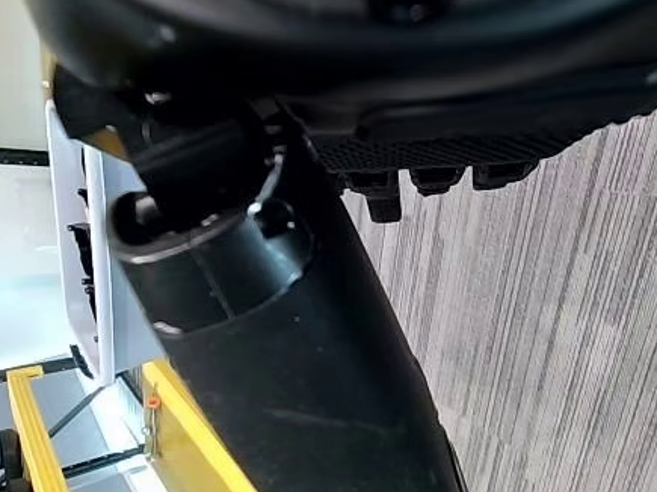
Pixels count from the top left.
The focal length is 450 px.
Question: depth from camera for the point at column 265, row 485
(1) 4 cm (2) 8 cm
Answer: (2)

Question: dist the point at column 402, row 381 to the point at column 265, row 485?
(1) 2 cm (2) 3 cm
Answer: (2)

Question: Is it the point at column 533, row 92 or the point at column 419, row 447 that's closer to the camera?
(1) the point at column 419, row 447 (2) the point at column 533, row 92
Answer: (2)

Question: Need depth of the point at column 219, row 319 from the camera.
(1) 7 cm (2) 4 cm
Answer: (1)

